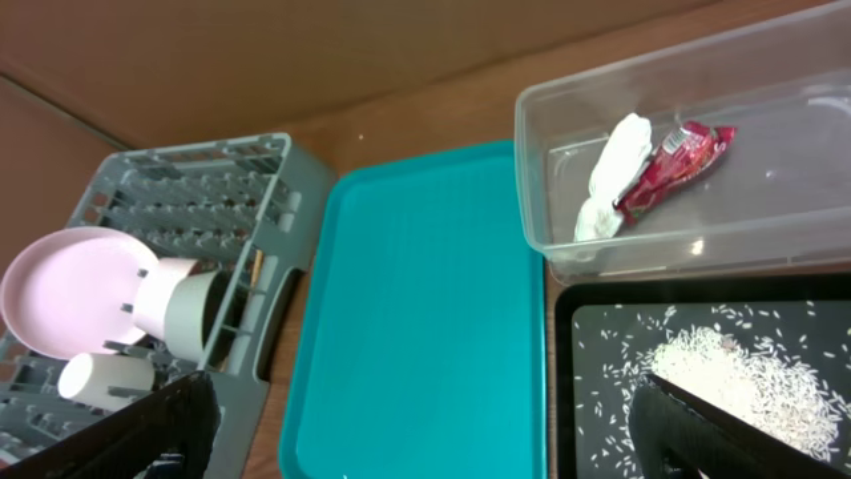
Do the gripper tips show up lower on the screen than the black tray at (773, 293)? Yes.
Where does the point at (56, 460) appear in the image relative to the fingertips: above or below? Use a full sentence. In the image, the point at (56, 460) is below the fingertips.
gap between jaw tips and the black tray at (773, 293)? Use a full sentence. The distance separating the black tray at (773, 293) from the fingertips is 39.6 cm.
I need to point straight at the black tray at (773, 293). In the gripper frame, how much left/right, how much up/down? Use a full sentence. In the gripper's own frame, pointing the fingers straight at the black tray at (773, 293) calls for a shift of 29.4 cm to the right and 12.0 cm down.
